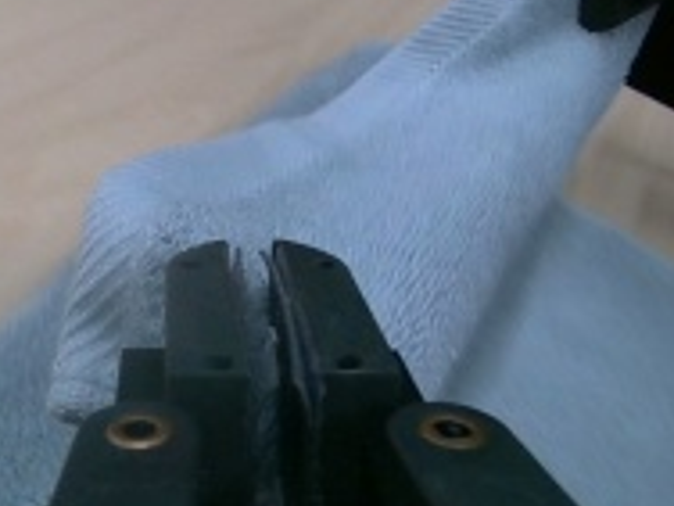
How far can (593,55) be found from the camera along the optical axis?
0.33m

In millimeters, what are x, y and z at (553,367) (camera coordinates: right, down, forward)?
(82, 45, 327)

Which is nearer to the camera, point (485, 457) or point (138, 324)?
point (485, 457)

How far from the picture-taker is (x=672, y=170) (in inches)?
21.06

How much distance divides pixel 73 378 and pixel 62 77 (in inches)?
9.91

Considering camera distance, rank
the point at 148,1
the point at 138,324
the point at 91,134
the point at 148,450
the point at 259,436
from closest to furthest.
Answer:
the point at 148,450
the point at 259,436
the point at 138,324
the point at 91,134
the point at 148,1

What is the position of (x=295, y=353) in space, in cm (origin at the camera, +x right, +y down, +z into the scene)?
(-0.5, 1.2, 9.0)

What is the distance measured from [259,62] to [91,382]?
328 millimetres

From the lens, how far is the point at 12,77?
12.84 inches

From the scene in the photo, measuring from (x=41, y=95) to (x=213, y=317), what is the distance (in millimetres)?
274

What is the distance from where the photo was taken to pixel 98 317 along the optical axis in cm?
13.1

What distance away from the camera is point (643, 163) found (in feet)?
1.73

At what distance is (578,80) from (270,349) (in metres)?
0.24

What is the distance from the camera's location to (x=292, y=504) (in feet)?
0.29

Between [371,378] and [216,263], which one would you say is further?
[216,263]

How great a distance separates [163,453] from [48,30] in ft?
1.14

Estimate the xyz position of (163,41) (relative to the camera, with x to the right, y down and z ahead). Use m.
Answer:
(-0.092, -0.113, 0.403)

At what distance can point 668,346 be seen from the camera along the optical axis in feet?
1.22

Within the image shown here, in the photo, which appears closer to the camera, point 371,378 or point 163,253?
point 371,378

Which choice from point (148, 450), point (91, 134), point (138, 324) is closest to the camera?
point (148, 450)

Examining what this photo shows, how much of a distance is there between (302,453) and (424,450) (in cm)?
1.7

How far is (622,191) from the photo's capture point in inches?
19.05

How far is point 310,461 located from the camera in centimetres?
8.2
